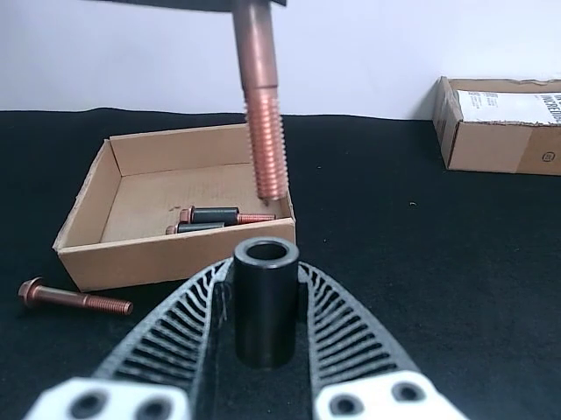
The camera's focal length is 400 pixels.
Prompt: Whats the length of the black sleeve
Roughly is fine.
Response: 41 mm

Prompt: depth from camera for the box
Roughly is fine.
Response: 265 mm

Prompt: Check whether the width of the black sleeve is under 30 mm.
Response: yes

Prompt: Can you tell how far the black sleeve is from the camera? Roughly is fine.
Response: 117 mm

